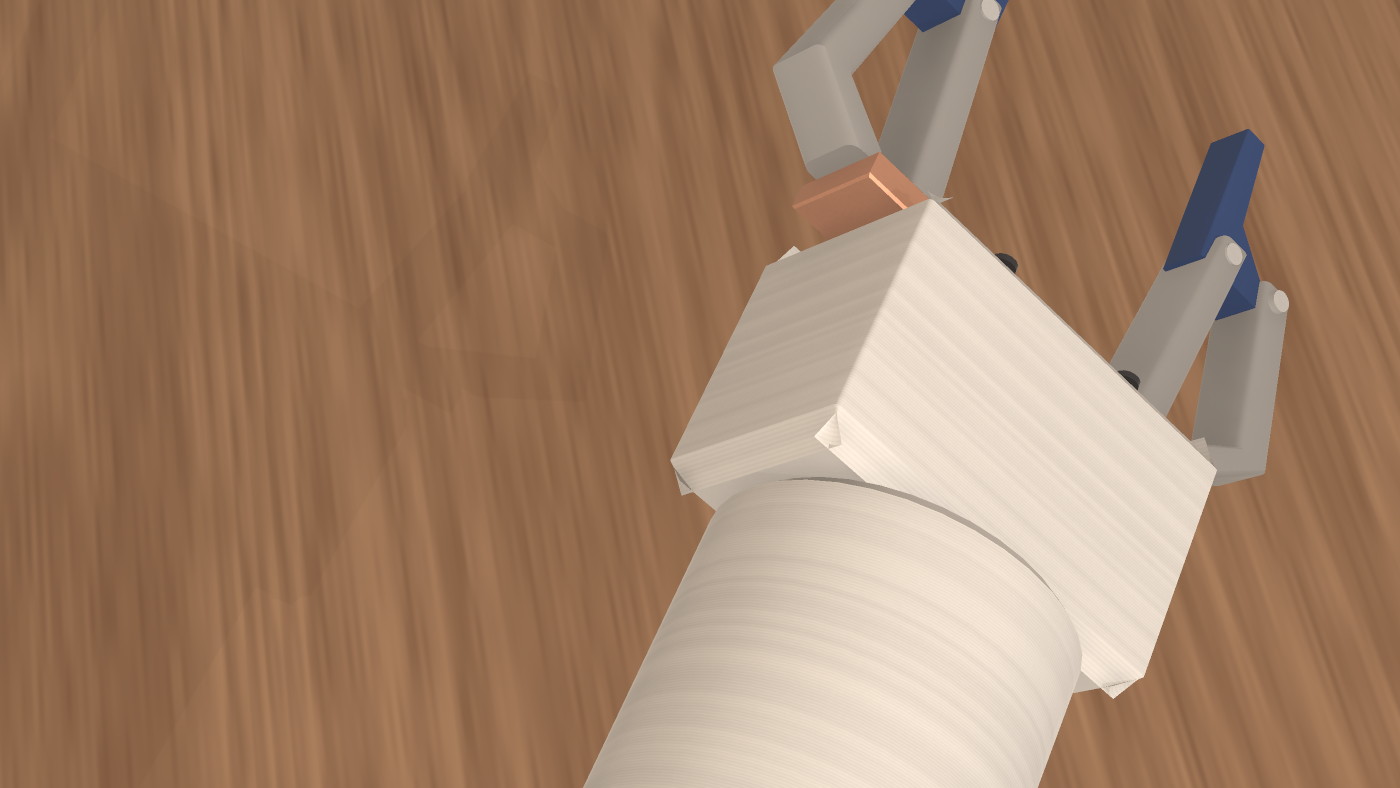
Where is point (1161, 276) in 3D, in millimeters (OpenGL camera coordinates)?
(92, 23, -531)

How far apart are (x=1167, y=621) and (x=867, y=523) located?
0.290m

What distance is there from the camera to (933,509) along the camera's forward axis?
43.0cm

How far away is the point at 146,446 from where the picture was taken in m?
0.729

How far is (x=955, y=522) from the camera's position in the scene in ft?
1.409

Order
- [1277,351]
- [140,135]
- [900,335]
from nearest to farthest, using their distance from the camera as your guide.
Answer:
[900,335]
[1277,351]
[140,135]

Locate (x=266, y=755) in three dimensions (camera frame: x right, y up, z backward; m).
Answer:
(-0.111, -0.092, -0.677)

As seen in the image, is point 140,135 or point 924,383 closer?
point 924,383

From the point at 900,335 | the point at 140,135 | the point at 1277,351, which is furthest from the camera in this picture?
the point at 140,135

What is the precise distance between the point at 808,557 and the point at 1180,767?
10.98 inches

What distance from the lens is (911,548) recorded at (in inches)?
16.75

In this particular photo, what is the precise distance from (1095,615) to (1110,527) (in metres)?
0.017

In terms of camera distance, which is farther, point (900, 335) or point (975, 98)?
point (975, 98)

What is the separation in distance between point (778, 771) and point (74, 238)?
42.6cm

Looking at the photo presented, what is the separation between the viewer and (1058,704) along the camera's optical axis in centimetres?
43.9

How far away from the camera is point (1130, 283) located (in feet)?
2.496

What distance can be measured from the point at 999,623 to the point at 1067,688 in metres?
0.024

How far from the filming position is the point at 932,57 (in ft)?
1.622

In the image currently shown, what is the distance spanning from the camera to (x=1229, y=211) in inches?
20.90

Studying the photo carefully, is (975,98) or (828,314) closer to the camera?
(828,314)

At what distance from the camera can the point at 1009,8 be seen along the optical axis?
82.0cm

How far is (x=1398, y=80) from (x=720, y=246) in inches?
8.47

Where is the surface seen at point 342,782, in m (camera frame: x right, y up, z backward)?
(-0.091, -0.098, -0.672)
